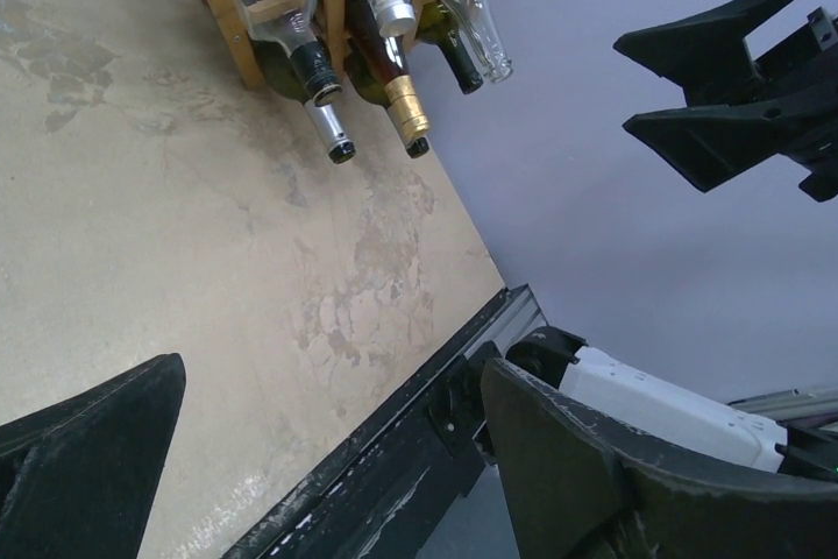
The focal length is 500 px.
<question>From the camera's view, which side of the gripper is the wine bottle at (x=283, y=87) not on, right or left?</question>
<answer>right</answer>
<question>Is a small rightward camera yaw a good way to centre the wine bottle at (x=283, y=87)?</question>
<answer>no</answer>
